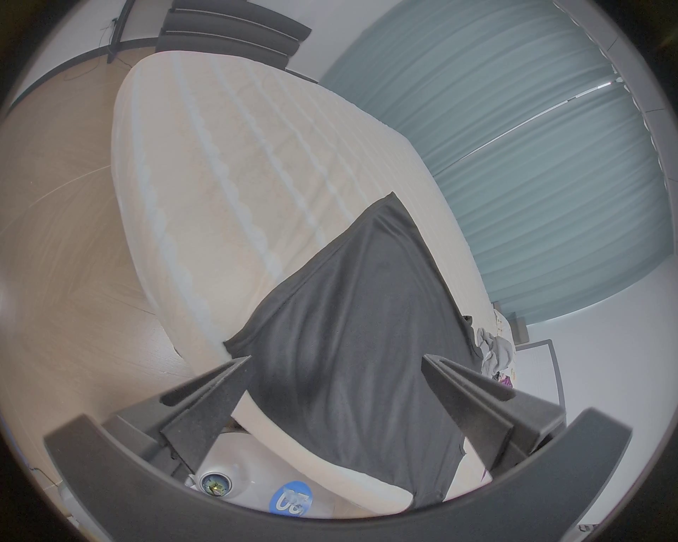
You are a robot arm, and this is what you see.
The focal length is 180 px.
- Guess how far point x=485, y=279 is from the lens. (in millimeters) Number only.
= 1419
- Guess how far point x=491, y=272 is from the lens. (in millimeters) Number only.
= 1365
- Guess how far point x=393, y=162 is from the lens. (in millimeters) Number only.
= 535
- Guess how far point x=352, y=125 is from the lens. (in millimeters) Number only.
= 438
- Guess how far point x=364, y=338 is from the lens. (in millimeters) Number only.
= 208
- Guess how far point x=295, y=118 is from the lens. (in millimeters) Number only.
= 272
